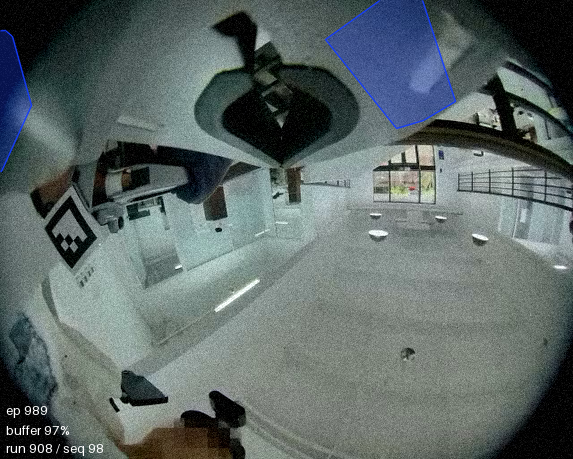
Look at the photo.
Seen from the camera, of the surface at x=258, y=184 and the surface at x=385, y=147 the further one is the surface at x=258, y=184.
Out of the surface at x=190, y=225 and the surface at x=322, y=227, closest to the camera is the surface at x=190, y=225.
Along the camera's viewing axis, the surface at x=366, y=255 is 440cm out.
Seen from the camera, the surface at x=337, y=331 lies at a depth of 222cm.
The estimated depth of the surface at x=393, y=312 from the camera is 218cm.
